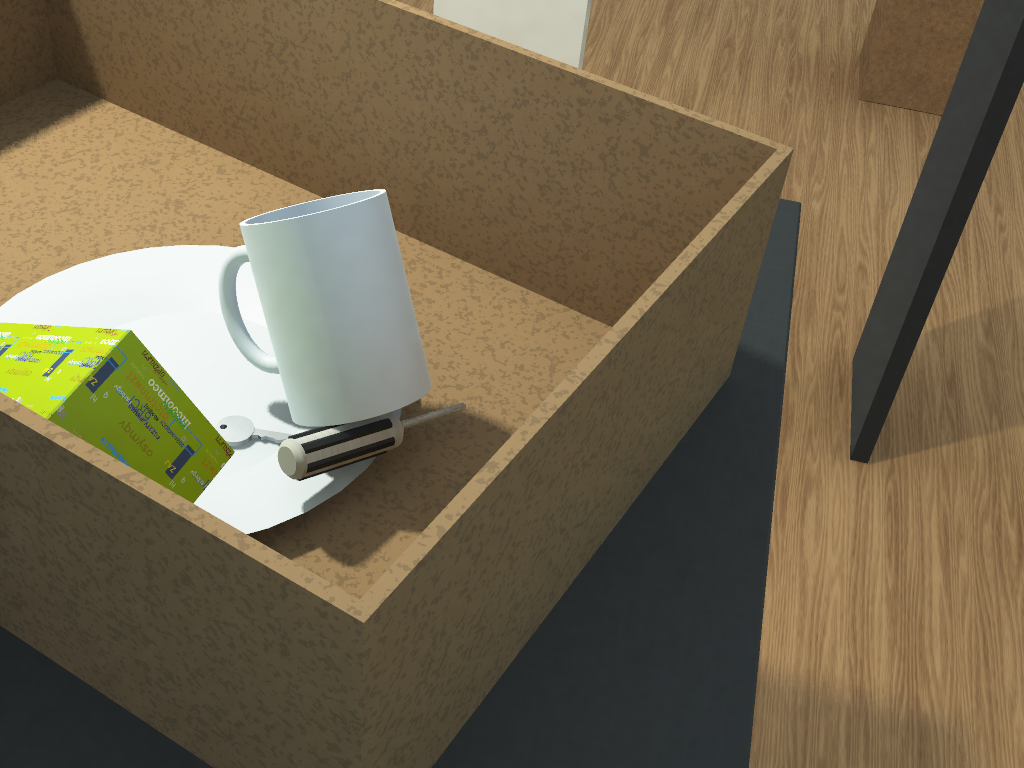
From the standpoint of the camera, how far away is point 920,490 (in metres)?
2.043

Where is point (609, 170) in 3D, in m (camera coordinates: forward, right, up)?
(0.754, 0.060, 0.130)

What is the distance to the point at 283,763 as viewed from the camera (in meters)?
0.518

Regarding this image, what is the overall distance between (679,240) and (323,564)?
292mm

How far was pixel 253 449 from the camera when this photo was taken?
702 millimetres

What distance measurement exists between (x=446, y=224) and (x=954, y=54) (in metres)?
2.433

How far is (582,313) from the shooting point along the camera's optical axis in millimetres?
830

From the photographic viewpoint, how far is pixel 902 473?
6.789 feet

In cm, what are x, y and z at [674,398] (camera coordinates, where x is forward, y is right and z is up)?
(69.0, 9.1, -0.8)

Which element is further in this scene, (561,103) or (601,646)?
(561,103)

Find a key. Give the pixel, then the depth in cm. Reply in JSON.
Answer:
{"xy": [245, 431], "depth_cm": 70.6}

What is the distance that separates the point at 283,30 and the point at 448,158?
5.69 inches

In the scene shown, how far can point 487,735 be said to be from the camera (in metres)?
0.587

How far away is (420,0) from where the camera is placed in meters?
3.231

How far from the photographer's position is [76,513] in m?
0.493

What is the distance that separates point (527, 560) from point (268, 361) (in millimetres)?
223

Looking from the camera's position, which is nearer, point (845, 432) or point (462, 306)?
point (462, 306)

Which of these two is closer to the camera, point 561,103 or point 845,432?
point 561,103
